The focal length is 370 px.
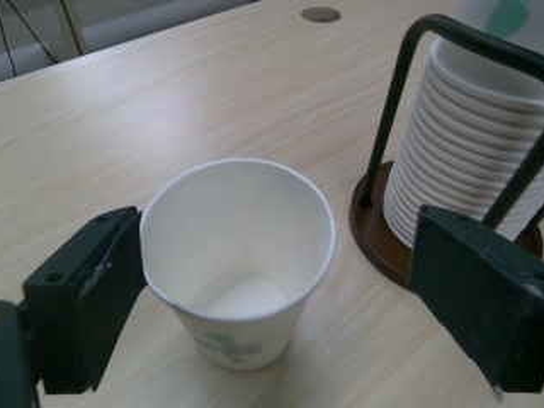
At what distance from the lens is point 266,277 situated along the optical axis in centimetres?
20.8

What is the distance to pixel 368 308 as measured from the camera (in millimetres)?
201

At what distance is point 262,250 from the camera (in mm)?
193

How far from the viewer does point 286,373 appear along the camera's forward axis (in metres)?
0.177

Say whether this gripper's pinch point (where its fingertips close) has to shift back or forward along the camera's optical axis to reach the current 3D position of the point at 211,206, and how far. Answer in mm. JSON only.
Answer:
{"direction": "forward", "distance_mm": 52}

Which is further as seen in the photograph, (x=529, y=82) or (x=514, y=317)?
(x=529, y=82)

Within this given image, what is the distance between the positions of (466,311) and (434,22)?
4.34 inches

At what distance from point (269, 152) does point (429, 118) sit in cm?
13.5

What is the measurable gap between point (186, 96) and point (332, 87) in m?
0.135

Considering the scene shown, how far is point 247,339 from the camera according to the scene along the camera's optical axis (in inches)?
5.34

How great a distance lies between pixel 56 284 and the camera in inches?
2.33

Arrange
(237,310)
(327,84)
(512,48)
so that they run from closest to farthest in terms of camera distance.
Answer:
1. (512,48)
2. (237,310)
3. (327,84)

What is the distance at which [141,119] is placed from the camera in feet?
0.999

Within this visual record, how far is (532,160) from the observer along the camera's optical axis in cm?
13.7

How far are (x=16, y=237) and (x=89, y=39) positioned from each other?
1362 mm

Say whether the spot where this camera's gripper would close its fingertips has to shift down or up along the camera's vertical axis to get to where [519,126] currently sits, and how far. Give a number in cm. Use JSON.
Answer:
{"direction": "up", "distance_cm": 3.6}

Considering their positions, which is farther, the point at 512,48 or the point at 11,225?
the point at 11,225

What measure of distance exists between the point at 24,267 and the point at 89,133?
0.421 feet

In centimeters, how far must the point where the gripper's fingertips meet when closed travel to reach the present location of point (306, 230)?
4.8

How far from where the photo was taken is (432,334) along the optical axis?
19.4cm

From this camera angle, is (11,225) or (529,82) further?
(11,225)

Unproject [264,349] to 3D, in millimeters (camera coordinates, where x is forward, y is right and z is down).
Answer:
(155, -4, 61)

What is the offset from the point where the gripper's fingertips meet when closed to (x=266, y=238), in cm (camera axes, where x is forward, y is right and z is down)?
(7.1, -0.3, 1.0)

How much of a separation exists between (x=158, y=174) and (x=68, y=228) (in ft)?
0.232

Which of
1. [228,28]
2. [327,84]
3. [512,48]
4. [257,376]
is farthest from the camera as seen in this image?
[228,28]

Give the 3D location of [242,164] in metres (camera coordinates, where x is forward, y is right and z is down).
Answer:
(0.155, -0.013, -0.017)

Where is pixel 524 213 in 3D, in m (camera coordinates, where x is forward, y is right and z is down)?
(0.179, 0.116, 0.004)
